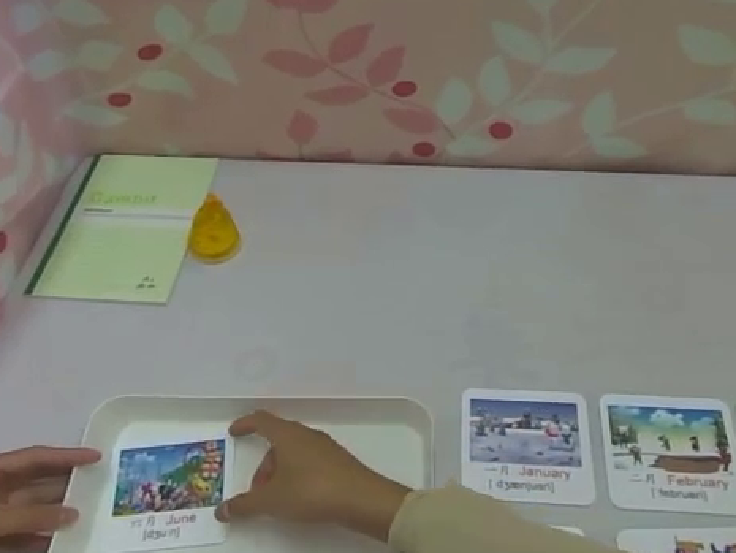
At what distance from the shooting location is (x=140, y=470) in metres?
0.60

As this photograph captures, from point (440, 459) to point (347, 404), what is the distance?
8.6 centimetres

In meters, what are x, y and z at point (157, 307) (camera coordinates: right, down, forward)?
(-0.197, 0.032, 0.693)

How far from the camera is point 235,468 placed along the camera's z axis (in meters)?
0.59

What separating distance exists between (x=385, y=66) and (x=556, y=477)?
1.380 ft

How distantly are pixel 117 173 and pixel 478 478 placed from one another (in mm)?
523

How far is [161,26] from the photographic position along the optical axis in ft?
2.19

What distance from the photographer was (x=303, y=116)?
2.454 ft

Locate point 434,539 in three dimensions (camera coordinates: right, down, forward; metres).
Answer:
(0.037, 0.163, 0.422)

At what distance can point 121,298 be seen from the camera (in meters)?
0.70

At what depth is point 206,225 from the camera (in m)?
0.74

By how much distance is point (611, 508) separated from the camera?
1.819 ft

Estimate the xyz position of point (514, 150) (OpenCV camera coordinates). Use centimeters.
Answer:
(15.2, -14.7, 76.8)

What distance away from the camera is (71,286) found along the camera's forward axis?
71.2 cm

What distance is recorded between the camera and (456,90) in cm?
70.3

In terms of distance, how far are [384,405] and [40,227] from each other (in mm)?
422
